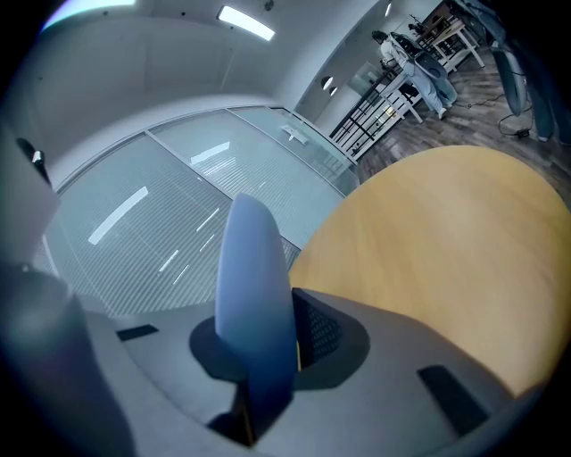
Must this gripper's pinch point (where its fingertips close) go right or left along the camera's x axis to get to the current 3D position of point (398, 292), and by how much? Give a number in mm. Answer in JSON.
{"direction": "right", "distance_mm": 237}

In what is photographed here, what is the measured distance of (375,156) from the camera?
233.3 centimetres

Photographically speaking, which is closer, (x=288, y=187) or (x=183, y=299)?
(x=183, y=299)

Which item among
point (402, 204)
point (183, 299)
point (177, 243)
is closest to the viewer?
point (402, 204)

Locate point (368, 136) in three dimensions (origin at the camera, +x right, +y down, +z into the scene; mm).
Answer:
(2054, -2166, 2667)

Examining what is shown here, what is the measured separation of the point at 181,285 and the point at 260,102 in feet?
10.24

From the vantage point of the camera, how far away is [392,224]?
327mm

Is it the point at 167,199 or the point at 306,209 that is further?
the point at 306,209

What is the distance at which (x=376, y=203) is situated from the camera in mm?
443

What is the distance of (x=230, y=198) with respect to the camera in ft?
2.82

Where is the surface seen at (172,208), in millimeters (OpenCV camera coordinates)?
(-651, -91, 652)

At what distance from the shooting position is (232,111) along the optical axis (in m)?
1.47

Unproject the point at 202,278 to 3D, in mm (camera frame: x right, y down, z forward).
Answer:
(-408, 275, 589)

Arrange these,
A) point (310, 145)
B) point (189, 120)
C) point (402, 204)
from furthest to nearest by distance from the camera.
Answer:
point (310, 145), point (189, 120), point (402, 204)

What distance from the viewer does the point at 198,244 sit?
652 mm

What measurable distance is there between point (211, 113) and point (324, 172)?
1.64 m

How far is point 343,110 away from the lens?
5.26 meters

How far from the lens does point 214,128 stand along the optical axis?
3.698ft

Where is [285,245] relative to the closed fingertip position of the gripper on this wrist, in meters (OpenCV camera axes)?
(0.010, 0.089, 0.802)

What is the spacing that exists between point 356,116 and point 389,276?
172.07 inches

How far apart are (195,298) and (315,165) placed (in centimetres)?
184.7

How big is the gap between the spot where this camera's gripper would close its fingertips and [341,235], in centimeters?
50.1

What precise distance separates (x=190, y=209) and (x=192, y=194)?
112mm

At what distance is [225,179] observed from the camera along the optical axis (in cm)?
91.0

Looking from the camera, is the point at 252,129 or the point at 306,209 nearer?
the point at 306,209

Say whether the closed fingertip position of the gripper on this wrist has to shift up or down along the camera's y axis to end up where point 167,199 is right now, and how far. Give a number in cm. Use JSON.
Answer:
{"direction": "up", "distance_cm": 20.0}

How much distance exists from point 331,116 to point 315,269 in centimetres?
800.7
